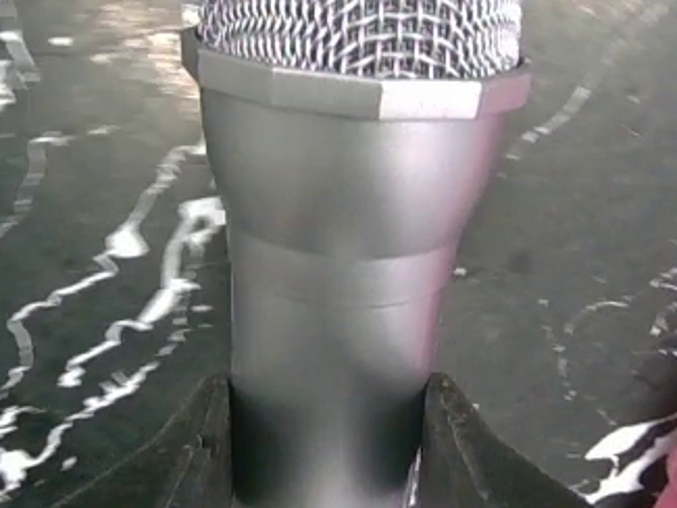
(1) How far does the camera sit from the surface at [380, 267]?
Solution: 11.4 cm.
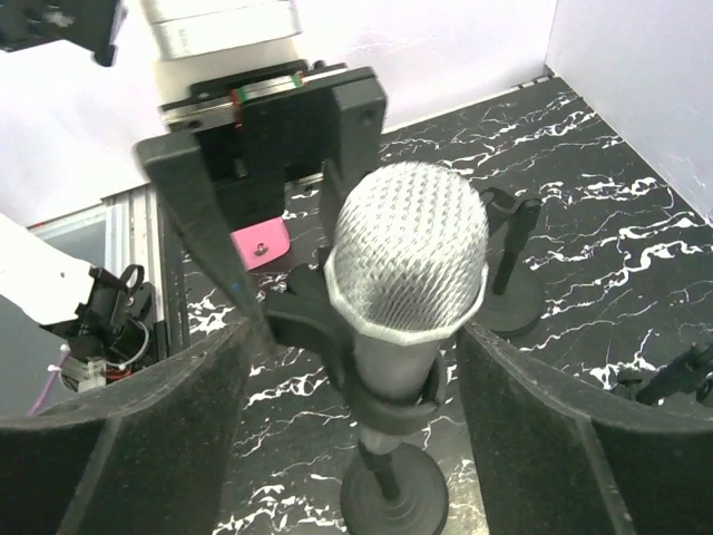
(2) How far does the camera sit from the surface at [27, 243]?
Solution: 42.0 cm.
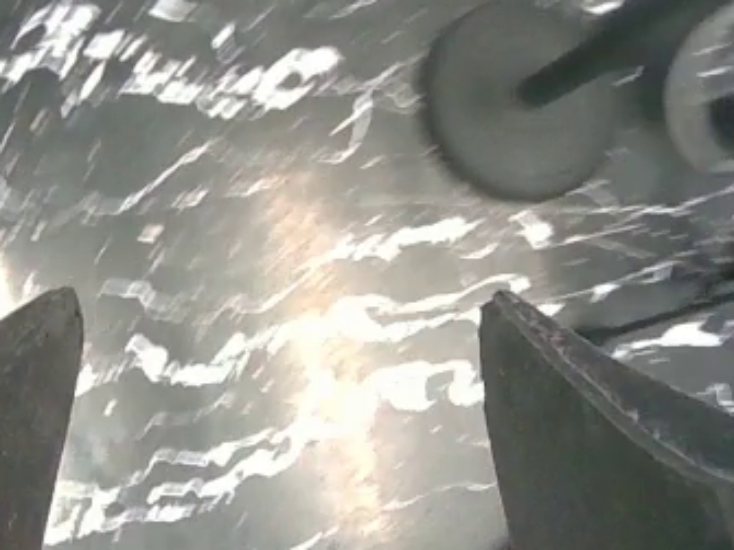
(3) How far does the camera sit from the surface at [244, 231]?
Solution: 43.4 cm.
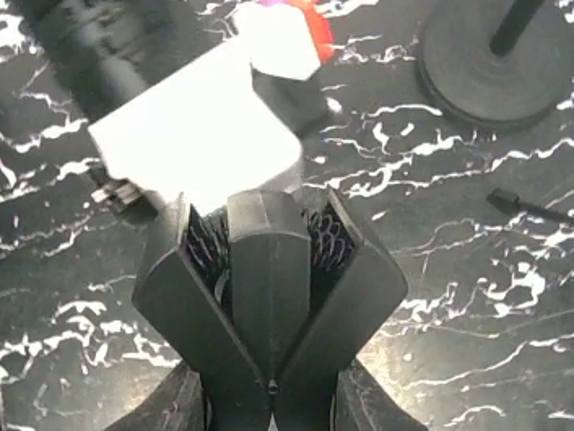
(4) How far does the camera sit from the surface at [366, 12]?
Solution: 50.9 cm.
